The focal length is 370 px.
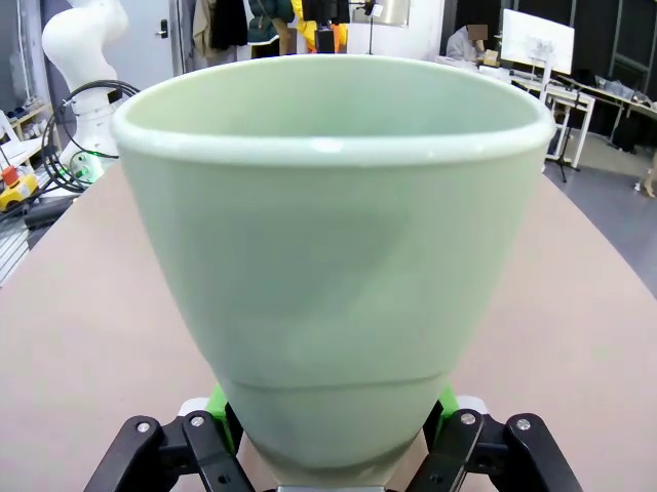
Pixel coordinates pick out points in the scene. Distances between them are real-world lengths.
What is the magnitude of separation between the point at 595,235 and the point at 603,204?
8.811 ft

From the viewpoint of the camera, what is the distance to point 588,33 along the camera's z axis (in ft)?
10.119

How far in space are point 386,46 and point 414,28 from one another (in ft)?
1.232

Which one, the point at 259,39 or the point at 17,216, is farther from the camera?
the point at 259,39

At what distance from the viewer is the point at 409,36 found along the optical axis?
11.258ft

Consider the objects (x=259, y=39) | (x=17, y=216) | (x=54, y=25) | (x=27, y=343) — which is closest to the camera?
(x=27, y=343)

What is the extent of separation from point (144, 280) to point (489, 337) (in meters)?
0.249

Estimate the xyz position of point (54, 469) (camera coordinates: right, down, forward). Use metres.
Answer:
(-0.146, 0.113, 0.134)

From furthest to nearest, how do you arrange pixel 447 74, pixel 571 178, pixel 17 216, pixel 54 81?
pixel 54 81 > pixel 571 178 > pixel 17 216 > pixel 447 74

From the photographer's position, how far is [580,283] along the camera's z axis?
0.265 meters

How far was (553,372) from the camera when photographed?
197mm

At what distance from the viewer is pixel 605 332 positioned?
0.724 ft

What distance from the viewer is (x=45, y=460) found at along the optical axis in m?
0.137

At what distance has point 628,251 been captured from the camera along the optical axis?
5.925 ft

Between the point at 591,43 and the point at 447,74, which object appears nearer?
the point at 447,74

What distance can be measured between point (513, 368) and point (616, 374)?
83mm

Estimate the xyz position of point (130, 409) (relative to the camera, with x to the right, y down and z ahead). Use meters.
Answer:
(-0.110, 0.084, 0.173)

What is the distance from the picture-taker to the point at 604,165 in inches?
115.36

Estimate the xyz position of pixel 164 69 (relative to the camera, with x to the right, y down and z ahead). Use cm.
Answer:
(-173.5, -198.6, 328.6)

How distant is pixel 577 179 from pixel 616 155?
1.546 metres

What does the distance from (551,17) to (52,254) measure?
4.862m

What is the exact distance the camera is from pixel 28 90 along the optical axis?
8.454ft

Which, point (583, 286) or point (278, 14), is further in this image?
point (278, 14)
